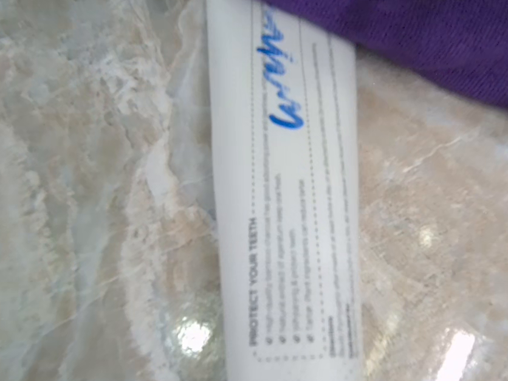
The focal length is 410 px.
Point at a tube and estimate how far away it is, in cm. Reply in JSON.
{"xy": [283, 90], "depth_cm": 11.2}
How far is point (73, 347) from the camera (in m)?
0.101
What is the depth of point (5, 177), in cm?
11.0
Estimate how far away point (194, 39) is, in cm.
12.5
